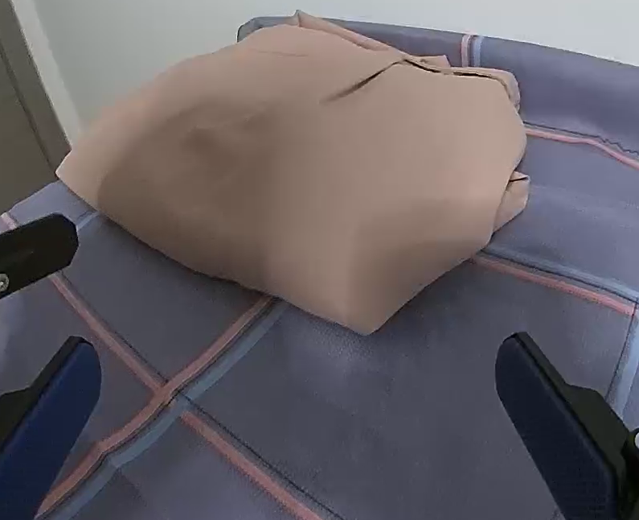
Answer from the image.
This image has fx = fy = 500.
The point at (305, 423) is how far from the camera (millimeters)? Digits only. 196
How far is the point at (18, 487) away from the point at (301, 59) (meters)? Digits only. 0.345
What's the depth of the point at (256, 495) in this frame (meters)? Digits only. 0.174
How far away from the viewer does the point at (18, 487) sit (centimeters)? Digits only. 6.8
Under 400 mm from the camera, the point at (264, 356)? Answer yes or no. Yes.
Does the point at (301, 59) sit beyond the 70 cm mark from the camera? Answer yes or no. No.
